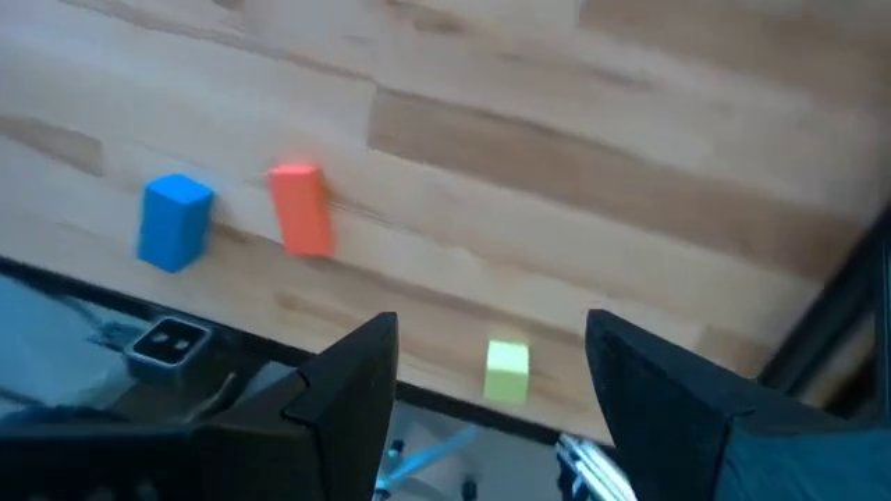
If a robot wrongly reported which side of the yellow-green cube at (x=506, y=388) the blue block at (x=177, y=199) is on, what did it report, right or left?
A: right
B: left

A: right

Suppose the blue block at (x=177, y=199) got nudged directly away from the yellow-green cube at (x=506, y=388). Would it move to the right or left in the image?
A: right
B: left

B: left

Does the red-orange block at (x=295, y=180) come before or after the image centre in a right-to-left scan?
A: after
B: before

A: after

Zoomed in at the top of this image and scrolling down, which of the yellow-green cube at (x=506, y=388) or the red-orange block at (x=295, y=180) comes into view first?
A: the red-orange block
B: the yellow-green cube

A: the red-orange block

